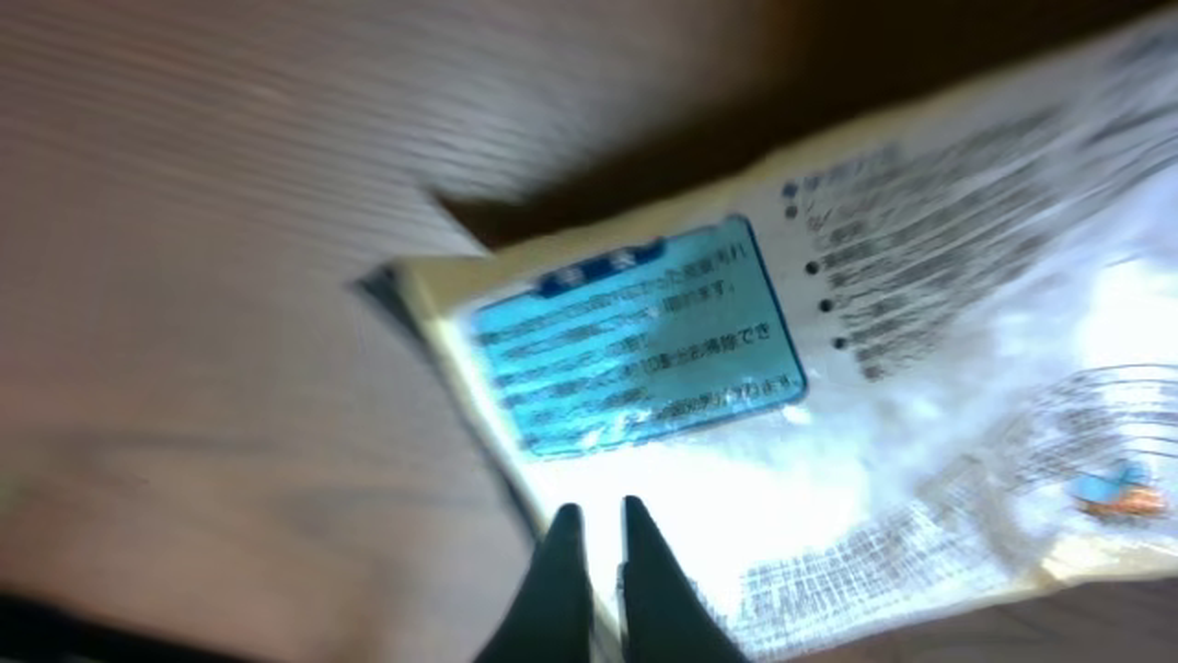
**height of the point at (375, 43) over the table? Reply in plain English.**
It's 0.0 cm up.

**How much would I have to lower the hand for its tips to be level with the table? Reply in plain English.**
The drop is 6.9 cm.

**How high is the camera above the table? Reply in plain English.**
The camera is at 12.4 cm.

